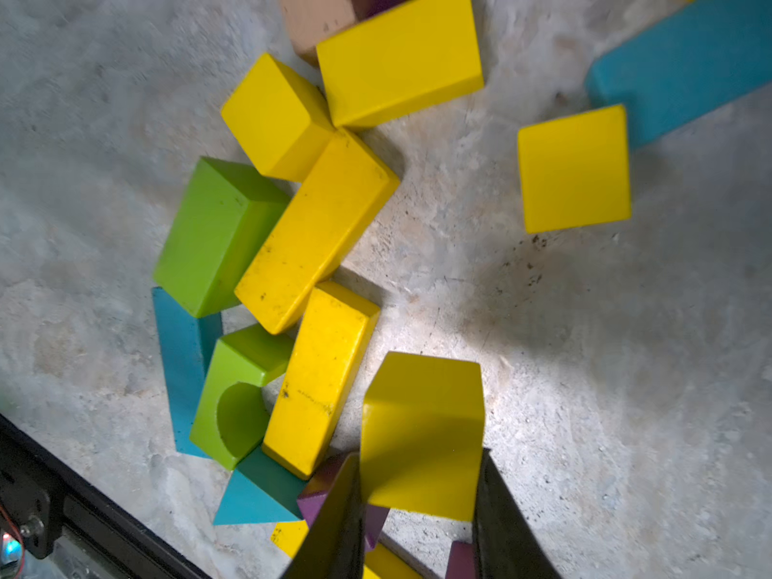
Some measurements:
After swapping the positions of the yellow bar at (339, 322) and the bright yellow wooden block at (574, 163) in an editor, which side of the yellow bar is the bright yellow wooden block at (574, 163) on, left or right? -> Left.
If you widened the canvas to add room next to the bright yellow wooden block at (574, 163) on the side away from the yellow cube at (275, 111), which edge would you extend, left or right? -> Right.
Rotate this image 180 degrees: would the yellow bar then appear lower than the yellow cube at (275, 111)? -> No.
Suppose the wrist-camera picture is spun 180 degrees. Of the bright yellow wooden block at (574, 163) or the yellow bar, which ends up closer to the image's bottom? -> The bright yellow wooden block.
